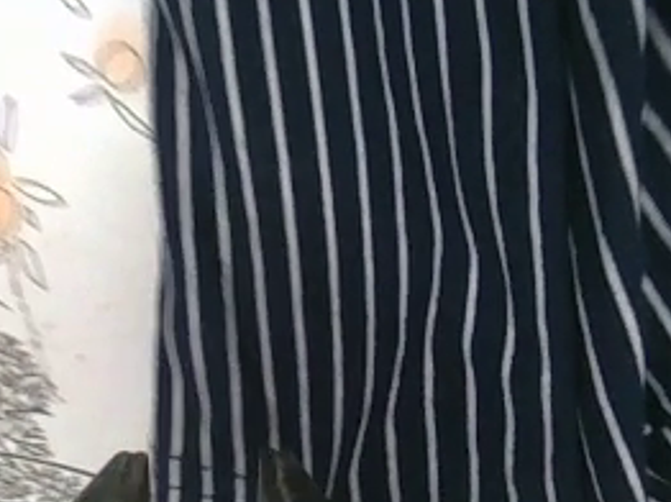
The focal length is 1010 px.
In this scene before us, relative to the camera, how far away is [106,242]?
19.0 cm

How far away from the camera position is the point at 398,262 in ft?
0.526

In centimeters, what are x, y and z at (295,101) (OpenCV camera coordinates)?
(-0.7, -2.3, 16.1)

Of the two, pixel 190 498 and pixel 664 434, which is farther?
pixel 190 498

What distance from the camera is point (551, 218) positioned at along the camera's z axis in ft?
0.495

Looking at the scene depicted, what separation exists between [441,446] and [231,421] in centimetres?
3.8

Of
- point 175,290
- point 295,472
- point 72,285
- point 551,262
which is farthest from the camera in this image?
point 72,285

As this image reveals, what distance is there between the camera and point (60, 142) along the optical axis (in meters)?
0.189

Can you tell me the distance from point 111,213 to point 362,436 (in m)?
0.064

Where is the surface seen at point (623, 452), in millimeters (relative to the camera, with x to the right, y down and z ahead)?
(43, 31, 155)

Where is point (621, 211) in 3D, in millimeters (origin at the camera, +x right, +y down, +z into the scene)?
(40, -5, 149)

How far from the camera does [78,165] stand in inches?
7.42

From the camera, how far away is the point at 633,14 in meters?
0.143

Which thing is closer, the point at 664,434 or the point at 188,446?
the point at 664,434

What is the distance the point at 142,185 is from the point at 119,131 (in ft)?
0.035

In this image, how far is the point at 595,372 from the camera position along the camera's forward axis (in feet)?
0.504

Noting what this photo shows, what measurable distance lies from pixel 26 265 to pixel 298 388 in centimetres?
6.5

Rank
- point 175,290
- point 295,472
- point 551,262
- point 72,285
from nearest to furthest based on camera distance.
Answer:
point 295,472
point 551,262
point 175,290
point 72,285

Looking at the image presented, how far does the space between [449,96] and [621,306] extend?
0.129 ft

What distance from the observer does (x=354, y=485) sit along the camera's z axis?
17.0 centimetres

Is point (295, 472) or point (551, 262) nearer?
point (295, 472)

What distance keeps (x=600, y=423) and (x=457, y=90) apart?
5.4 cm

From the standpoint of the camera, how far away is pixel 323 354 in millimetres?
168
